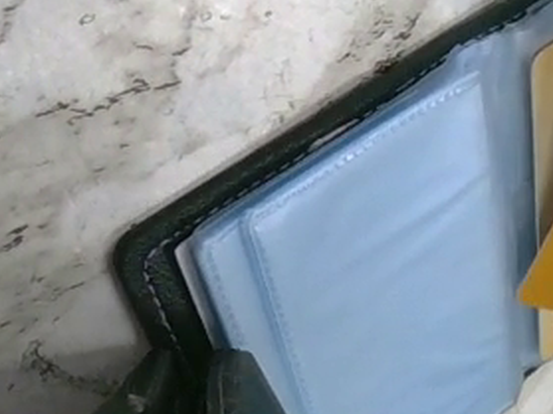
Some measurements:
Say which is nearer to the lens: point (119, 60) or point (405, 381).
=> Point (119, 60)
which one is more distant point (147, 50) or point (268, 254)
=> Point (268, 254)
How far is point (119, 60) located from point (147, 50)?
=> ~0.5 cm
